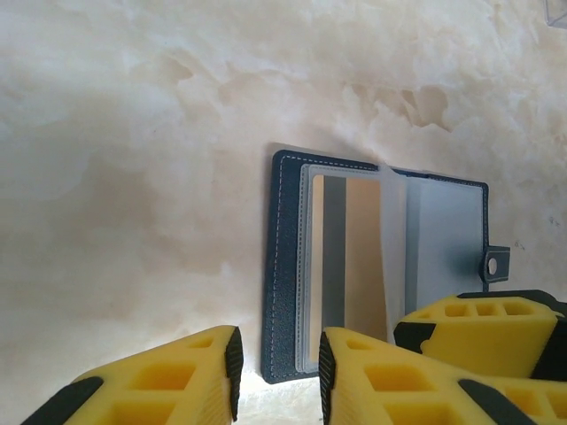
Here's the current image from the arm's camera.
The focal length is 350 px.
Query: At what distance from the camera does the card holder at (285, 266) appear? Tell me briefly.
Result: Around 160mm.
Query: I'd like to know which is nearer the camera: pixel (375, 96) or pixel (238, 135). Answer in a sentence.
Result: It's pixel (238, 135).
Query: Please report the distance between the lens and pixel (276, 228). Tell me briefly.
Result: Depth: 160mm.
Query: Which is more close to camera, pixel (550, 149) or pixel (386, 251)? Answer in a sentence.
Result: The closer one is pixel (386, 251).
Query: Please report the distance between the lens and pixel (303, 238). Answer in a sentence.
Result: I'd say 165mm.
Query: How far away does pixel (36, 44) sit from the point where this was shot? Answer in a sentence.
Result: I'd say 120mm.
